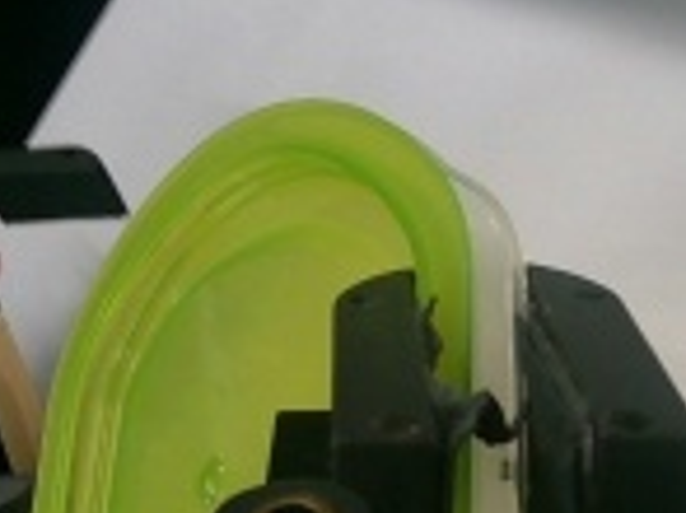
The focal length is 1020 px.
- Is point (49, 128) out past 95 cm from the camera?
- no
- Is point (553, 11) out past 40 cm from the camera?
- no
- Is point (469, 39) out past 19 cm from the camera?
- yes
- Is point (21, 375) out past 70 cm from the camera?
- no
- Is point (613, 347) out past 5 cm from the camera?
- yes
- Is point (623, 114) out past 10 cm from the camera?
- yes
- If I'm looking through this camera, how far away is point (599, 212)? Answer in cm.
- About 20.9 cm from the camera.
